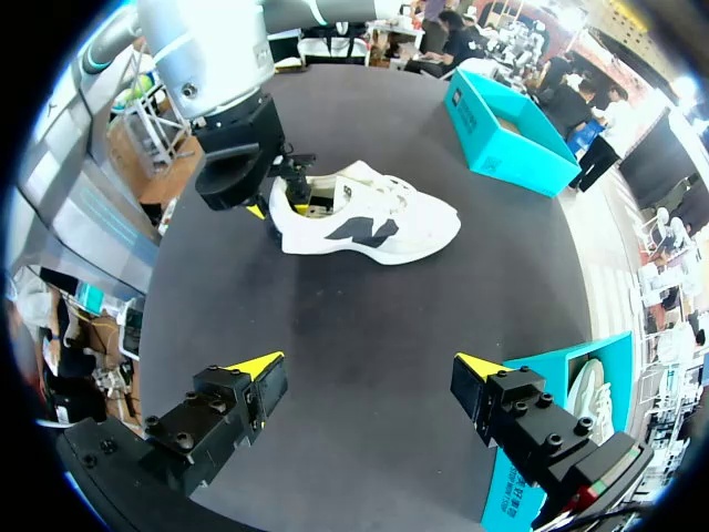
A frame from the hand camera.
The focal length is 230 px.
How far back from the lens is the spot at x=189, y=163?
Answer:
It's roughly 1.312 m from the lens.
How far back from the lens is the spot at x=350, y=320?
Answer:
It's roughly 0.326 m from the lens.
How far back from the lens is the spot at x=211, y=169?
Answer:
It's roughly 0.172 m from the lens.
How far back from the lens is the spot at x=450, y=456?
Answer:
It's roughly 0.265 m from the lens.
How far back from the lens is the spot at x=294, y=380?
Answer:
It's roughly 0.287 m from the lens.
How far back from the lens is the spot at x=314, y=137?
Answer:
It's roughly 0.450 m from the lens.
